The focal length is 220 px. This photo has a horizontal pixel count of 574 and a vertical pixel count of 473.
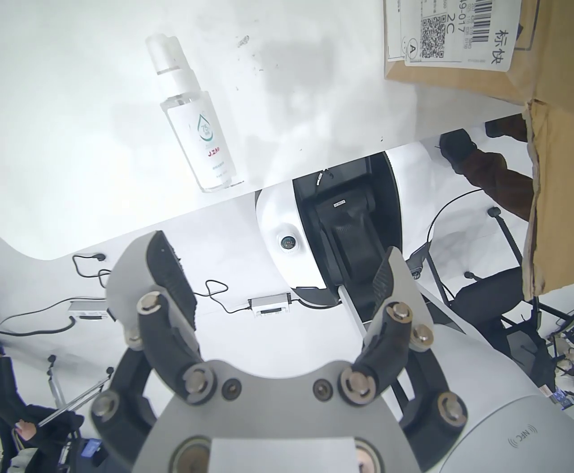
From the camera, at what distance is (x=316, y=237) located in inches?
30.69

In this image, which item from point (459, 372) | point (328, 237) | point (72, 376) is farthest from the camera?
point (72, 376)

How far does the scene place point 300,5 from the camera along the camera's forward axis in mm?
176

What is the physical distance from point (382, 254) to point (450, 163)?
0.631 metres

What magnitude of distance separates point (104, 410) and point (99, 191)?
290mm

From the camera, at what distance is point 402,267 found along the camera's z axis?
0.108m

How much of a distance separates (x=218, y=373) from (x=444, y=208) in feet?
4.710

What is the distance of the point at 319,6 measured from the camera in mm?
177

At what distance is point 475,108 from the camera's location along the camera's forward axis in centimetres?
24.4

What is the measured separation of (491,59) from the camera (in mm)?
104

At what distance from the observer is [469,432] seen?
0.798ft

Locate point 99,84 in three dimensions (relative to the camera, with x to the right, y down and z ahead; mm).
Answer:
(-177, -152, 194)

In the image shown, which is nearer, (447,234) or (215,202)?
(215,202)

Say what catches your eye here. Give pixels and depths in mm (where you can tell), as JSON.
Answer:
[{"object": "box", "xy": [536, 135]}, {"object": "spray bottle", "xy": [197, 130], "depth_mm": 202}]

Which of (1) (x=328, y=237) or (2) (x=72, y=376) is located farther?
(2) (x=72, y=376)

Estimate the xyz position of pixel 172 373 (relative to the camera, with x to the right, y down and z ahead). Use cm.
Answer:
(-3.3, 4.2, 6.5)

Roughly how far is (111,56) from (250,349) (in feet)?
6.259

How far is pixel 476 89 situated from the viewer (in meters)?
0.122
